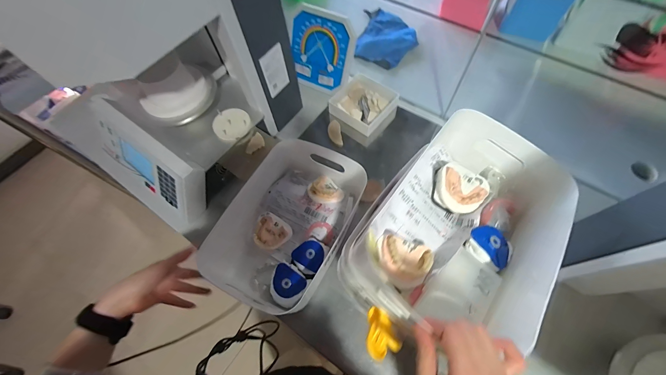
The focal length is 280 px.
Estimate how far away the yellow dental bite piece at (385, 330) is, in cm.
34.1
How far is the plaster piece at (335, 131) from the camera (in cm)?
71.1
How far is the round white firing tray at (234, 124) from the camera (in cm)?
60.3
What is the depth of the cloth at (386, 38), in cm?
84.2
